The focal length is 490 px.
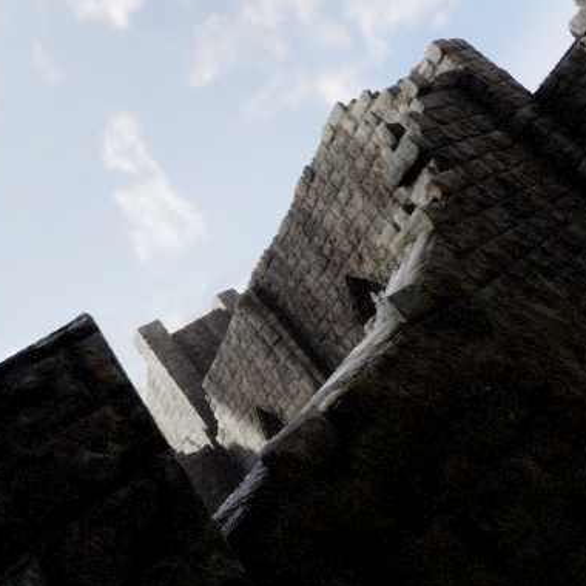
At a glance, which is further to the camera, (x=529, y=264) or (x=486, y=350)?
(x=529, y=264)

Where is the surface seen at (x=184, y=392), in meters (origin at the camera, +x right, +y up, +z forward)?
(-5.20, -4.69, 24.74)

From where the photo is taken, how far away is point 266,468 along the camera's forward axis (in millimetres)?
3689

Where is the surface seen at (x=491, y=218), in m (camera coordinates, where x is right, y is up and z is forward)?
(2.78, 1.06, 6.76)

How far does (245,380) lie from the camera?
19.7 metres

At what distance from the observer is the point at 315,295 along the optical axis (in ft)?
49.2

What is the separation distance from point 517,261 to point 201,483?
19.9m

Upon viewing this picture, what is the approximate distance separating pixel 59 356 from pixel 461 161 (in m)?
6.43

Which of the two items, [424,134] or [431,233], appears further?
[424,134]

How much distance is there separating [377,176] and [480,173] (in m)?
4.51

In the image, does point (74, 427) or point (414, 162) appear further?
point (414, 162)

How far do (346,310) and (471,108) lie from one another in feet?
22.9

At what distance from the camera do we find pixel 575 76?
29.2 feet

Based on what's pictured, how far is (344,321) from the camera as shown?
1447 centimetres

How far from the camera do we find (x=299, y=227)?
47.1ft

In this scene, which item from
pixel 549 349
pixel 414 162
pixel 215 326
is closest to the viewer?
pixel 549 349

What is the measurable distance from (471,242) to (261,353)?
12860 millimetres

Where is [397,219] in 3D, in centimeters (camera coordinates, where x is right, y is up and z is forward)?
(155, 109, 715)

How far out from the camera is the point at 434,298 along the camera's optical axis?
5342 millimetres

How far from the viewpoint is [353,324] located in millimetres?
14233

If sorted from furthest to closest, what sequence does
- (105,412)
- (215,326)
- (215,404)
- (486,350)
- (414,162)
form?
1. (215,326)
2. (215,404)
3. (414,162)
4. (486,350)
5. (105,412)

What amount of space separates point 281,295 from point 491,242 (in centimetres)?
1028

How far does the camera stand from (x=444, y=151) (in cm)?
743
